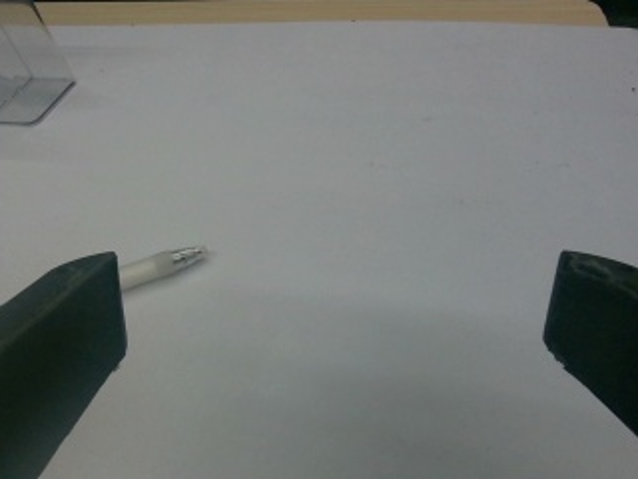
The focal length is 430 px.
Report the depth value at the point at (533, 302). In inches, please. ~7.1 in
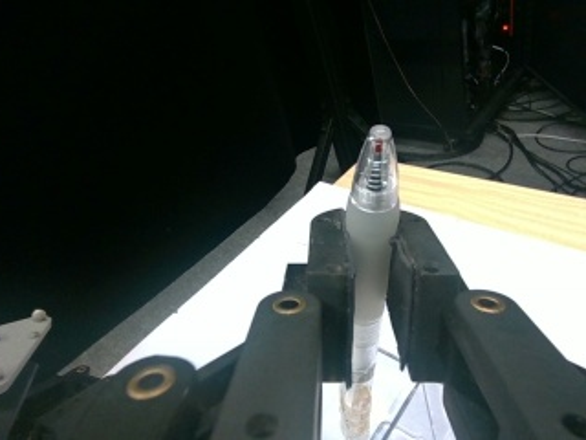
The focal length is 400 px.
Report the depth value at the point at (451, 88). In inches, please. ~54.1 in
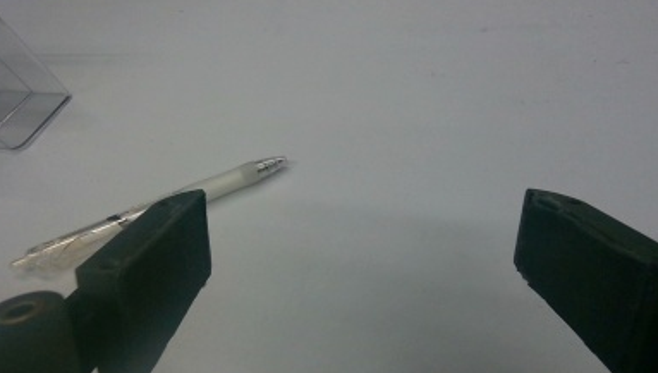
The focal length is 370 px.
Report the depth value at the point at (182, 83). In inches, please. ~10.3 in
